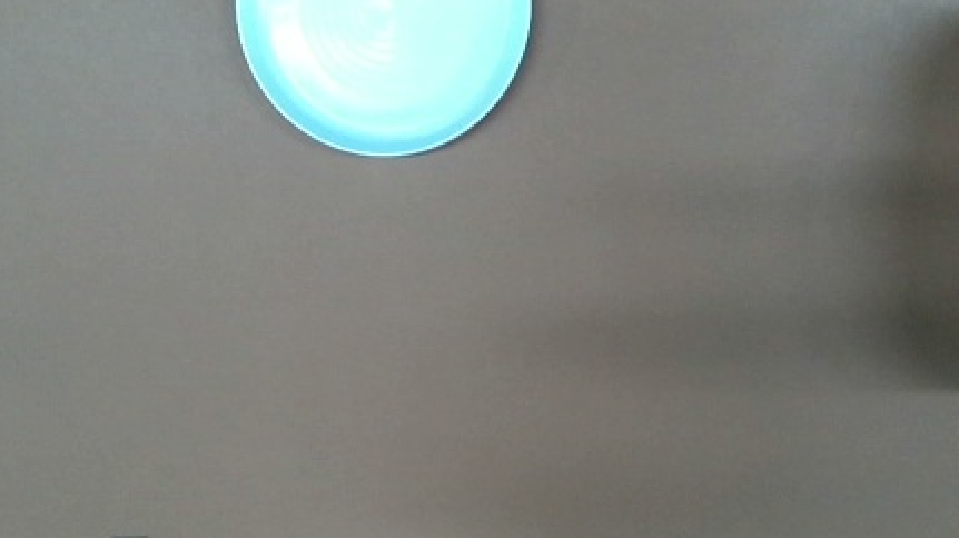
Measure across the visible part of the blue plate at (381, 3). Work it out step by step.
Real size ≈ 18.8 cm
Edge pixels: (234, 4), (532, 4)
Size in the image = 532 − 234 = 298 px
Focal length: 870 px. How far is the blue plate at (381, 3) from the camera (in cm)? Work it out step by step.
Depth = focal length × real size ÷ size in the image = 870 × 18.8 ÷ 298 = 54.9 cm
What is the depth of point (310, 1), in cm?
55.3
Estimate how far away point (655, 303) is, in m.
0.59
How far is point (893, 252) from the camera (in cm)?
57.9
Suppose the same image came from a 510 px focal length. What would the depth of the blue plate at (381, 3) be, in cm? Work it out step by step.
Depth = focal length × real size ÷ size in the image = 510 × 18.8 ÷ 298 = 32.2 cm
